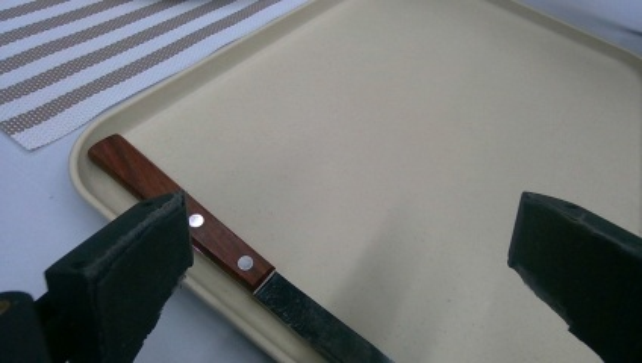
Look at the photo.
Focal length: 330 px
For the surface at (517, 194) and the surface at (108, 127), which is farther from the camera?
Answer: the surface at (517, 194)
Would you say the surface at (249, 40) sits under 50 cm away from the camera? Return a boolean.
Answer: true
What is the Euclidean distance between the surface at (108, 127) and the surface at (423, 156) (centimeters)?
Answer: 16.6 cm
Distance of the surface at (609, 71) from the lens (centimeters)?
Answer: 30.0 cm
What's the 3D distance the surface at (517, 194) to the surface at (535, 173) (centimeters)?
Answer: 2.6 cm
